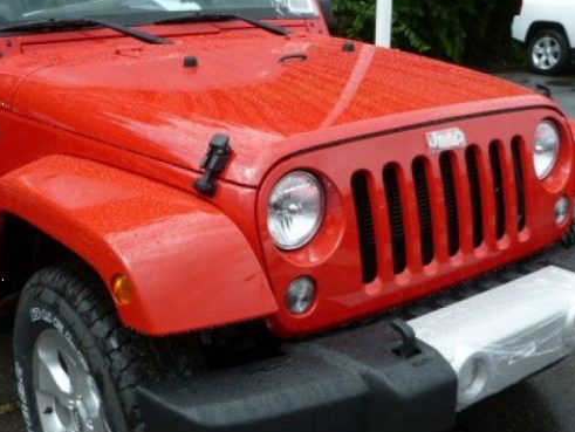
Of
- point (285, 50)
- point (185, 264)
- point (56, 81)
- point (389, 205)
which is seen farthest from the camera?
point (285, 50)

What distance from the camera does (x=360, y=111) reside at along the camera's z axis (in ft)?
7.53

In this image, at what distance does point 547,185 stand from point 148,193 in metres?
1.31

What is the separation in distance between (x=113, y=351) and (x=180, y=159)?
51 cm

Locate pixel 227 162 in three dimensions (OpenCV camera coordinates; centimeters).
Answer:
(-15, -13, 203)

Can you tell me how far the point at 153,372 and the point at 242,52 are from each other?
1477 millimetres

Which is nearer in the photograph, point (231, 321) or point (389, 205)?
point (231, 321)

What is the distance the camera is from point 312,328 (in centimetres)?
211

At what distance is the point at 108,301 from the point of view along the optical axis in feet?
6.93

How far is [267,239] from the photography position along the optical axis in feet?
6.52

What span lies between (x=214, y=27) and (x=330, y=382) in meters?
1.84

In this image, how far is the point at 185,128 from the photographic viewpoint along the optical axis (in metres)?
2.19

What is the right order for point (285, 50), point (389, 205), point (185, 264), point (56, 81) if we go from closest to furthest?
point (185, 264), point (389, 205), point (56, 81), point (285, 50)

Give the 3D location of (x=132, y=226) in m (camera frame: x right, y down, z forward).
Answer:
(-0.36, 0.02, 1.93)

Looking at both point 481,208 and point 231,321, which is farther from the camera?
point 481,208

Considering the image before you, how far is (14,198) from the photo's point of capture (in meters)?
2.29

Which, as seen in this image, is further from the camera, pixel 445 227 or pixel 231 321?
pixel 445 227

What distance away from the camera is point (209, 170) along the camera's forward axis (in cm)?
202

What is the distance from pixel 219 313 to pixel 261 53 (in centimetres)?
148

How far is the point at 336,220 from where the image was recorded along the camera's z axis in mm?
2107

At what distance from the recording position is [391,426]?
1.95 m

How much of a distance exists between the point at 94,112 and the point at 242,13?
1.25m

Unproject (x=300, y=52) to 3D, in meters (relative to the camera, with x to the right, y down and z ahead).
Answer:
(0.05, -0.62, 3.18)
